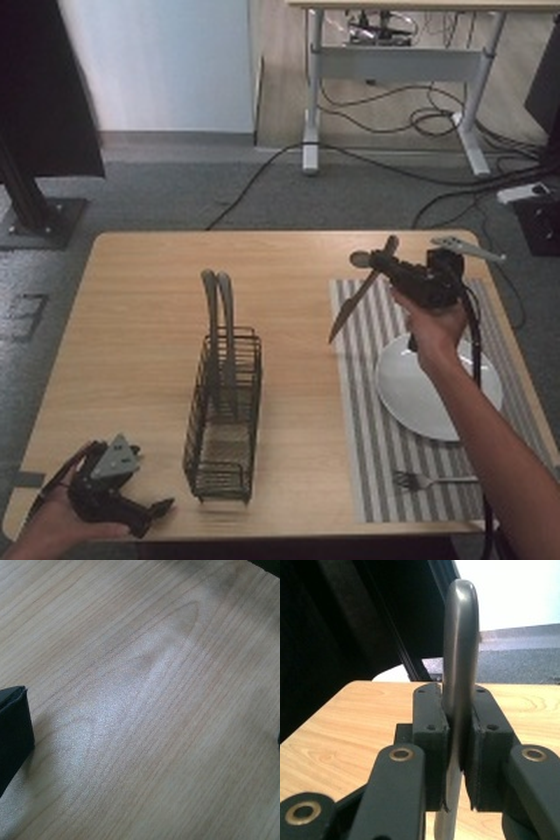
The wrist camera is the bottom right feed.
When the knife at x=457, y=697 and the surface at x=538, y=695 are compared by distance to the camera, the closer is the knife at x=457, y=697.
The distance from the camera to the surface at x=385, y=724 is 492 mm.
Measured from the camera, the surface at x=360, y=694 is 619 mm away.
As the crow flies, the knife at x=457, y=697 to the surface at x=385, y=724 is 416 mm.
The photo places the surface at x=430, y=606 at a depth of 1405 mm.
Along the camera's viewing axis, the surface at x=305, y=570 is 1316 mm out.
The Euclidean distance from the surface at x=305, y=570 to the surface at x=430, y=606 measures 597 mm.
